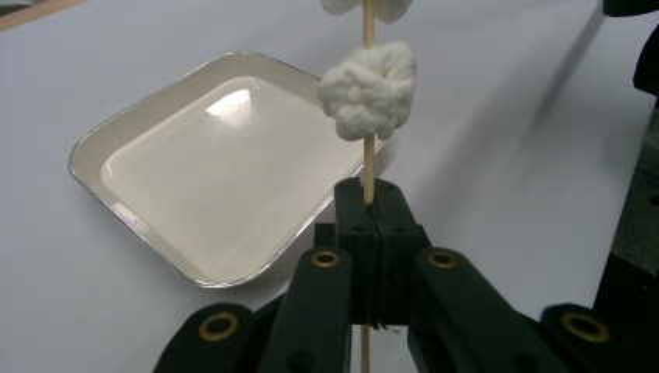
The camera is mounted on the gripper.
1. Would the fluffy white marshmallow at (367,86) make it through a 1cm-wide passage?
no
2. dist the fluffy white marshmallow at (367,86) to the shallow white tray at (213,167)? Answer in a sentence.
It's about 14.6cm.
